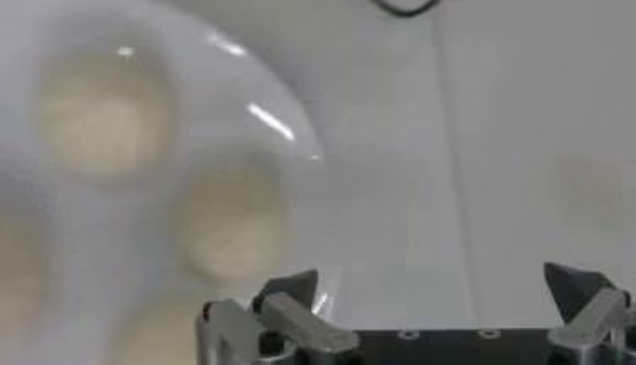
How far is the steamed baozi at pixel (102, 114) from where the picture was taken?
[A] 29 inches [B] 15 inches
B
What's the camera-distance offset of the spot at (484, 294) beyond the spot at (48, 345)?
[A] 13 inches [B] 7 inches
B
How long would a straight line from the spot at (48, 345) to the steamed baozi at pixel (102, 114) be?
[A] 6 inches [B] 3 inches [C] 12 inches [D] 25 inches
A
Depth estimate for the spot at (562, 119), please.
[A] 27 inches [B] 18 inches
B
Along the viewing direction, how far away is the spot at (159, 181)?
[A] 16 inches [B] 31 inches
A
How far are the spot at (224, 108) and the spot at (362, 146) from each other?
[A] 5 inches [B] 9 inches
A
